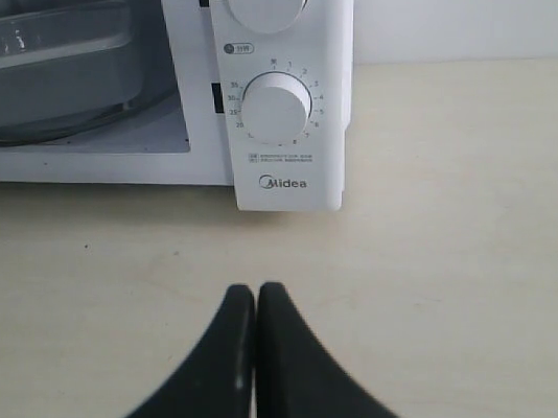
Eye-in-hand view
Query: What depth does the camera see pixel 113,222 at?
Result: 43.1 cm
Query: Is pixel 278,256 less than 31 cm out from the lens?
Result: No
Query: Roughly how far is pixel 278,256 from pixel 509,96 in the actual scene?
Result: 33.1 cm
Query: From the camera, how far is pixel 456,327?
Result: 32.6 cm
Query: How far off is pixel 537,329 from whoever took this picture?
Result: 32.1 cm
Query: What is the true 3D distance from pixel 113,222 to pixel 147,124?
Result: 9.0 cm
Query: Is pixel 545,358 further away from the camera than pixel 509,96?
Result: No
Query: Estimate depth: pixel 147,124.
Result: 44.6 cm
